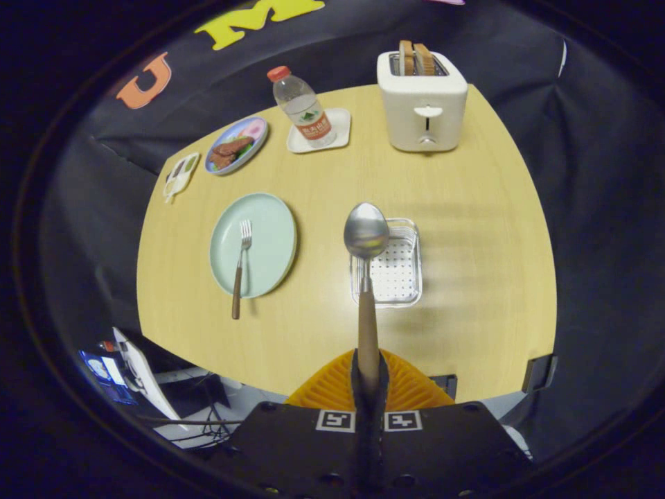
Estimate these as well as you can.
(1) Report the depth value at the white toaster at (423, 104). Measure in centimeters. No need to be exact. Number only.
Solution: 21
(2) I'd like the distance from the camera to the pale green plate at (273, 239). Measure in centimeters. No need to be exact. Number only.
Solution: 38
(3) What is the distance between the white toaster at (423, 104) and the pale green plate at (273, 239), measured point to point in centimeters? No need to be exact. Number only.
Solution: 33
(4) Which object, the fork at (241, 267) or the round wooden table at (477, 277), has more distance to the camera?
Solution: fork
(5) What is the distance between the camera and the cutlery holder at (401, 274) in centimeters? No need to be exact. Number only.
Solution: 30
(6) So which is further, pixel (197, 235) or pixel (470, 395)?
Solution: pixel (197, 235)
(7) Pixel (377, 293) or pixel (350, 120), which one's closer?
Solution: pixel (377, 293)
